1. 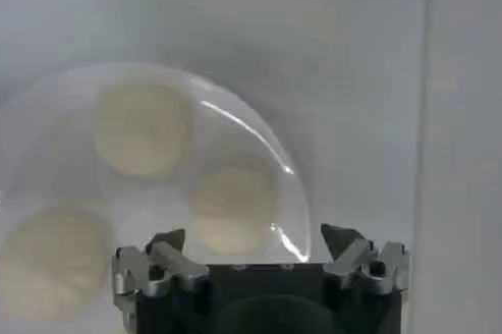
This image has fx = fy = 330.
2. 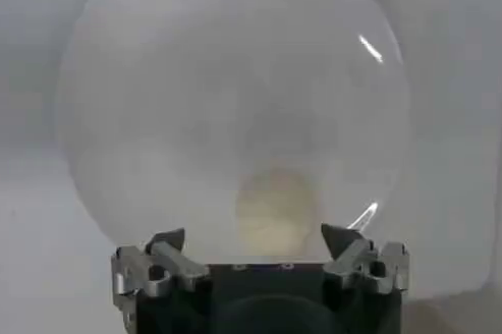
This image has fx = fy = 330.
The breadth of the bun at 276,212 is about 0.081m.
